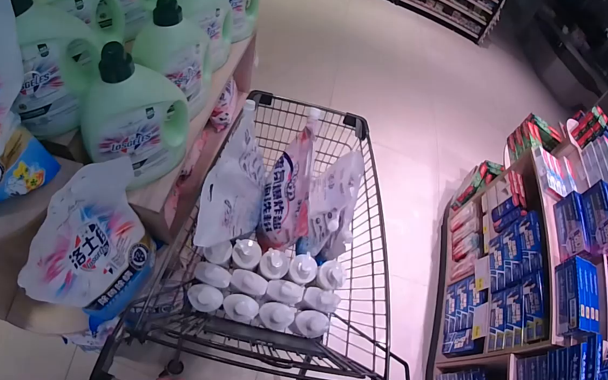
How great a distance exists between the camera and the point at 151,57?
0.604 m

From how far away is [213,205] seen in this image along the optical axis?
662 millimetres

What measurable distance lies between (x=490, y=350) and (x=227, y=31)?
1.459m

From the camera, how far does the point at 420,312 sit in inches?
63.39

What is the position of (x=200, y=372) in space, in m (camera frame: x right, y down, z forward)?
(-0.435, 0.813, 1.262)

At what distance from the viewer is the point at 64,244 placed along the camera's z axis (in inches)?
20.78

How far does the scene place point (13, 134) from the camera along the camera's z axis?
1.273 ft

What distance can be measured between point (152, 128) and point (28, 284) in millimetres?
380

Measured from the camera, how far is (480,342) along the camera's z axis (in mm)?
1141

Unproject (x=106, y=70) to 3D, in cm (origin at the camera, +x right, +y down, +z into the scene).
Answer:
(-31.7, -21.3, 46.1)

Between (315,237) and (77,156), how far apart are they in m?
0.659

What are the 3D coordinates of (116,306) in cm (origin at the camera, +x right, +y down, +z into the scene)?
(-44.2, 27.7, 66.5)

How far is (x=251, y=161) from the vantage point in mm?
842

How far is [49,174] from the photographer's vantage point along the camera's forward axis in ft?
1.573

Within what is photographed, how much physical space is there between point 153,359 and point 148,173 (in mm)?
970

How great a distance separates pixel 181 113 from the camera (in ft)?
2.197
